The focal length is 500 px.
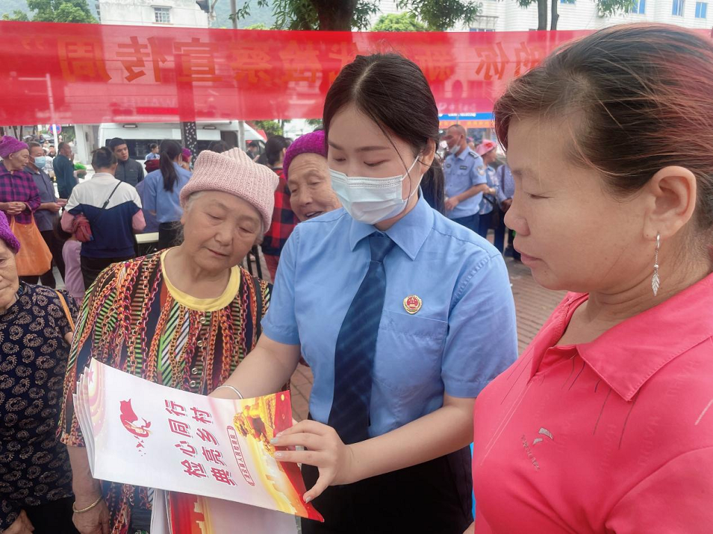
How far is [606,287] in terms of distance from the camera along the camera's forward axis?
823mm

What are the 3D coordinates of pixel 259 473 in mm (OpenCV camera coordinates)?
(-200, 425, 1031)

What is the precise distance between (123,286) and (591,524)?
1.46 meters

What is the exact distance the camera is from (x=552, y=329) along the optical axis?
105 cm

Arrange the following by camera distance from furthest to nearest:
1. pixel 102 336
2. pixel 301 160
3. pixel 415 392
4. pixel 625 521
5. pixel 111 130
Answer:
pixel 111 130
pixel 301 160
pixel 102 336
pixel 415 392
pixel 625 521

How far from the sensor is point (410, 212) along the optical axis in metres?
1.38

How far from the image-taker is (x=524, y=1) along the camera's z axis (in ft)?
32.7

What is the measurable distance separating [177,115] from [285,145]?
176 centimetres

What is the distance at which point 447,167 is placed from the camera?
21.7 ft

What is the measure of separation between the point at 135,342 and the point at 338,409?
0.72m

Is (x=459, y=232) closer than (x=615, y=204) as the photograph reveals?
No

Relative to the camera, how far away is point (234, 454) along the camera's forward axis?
1054mm

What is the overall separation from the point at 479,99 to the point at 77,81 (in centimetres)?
382

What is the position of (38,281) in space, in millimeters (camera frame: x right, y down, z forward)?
(-3636, 171, 5730)

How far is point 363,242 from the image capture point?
140 cm

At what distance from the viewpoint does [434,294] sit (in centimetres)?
127

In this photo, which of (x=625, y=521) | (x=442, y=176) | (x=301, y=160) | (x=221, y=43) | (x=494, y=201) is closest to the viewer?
(x=625, y=521)

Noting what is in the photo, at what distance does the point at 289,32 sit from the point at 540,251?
181 inches

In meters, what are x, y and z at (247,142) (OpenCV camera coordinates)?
(-4.17, -4.75, 19.16)

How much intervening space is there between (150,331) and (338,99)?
95cm

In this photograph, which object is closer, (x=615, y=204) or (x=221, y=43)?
(x=615, y=204)

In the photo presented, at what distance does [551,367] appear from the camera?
91 centimetres

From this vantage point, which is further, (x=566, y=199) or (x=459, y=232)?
(x=459, y=232)
